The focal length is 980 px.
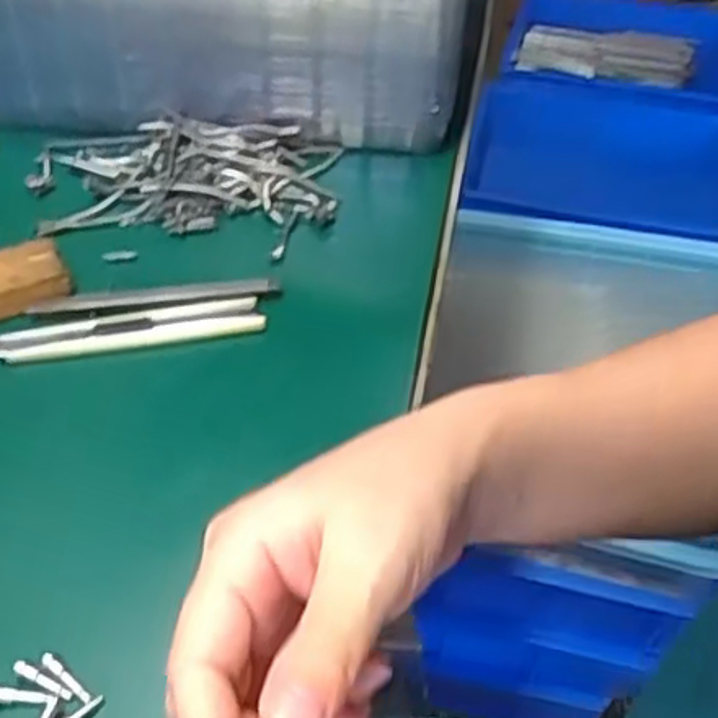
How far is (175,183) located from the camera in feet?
1.747

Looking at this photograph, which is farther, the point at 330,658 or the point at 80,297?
the point at 80,297

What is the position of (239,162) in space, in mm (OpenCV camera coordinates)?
(-67, -106, 544)

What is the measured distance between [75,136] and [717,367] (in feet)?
1.264

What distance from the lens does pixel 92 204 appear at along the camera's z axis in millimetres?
545

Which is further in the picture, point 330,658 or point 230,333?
point 230,333

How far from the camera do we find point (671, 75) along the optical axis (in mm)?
1741

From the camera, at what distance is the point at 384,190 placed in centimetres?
54.8

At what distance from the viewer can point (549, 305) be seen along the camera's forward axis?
0.905m

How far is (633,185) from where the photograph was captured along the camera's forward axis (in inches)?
60.12

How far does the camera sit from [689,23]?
177.8 centimetres

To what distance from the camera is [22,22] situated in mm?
529

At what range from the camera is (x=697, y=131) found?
5.041 ft

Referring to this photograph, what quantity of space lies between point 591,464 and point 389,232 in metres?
0.224

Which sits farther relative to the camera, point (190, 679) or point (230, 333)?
point (230, 333)

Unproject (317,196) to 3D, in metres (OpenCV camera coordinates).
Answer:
(-0.024, -0.086, 0.536)

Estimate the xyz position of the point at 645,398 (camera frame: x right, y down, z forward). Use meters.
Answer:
(0.098, 0.015, 0.358)

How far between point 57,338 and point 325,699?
277 millimetres

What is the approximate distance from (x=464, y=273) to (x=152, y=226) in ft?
1.410

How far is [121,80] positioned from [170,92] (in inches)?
1.09

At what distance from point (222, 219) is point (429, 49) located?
137mm
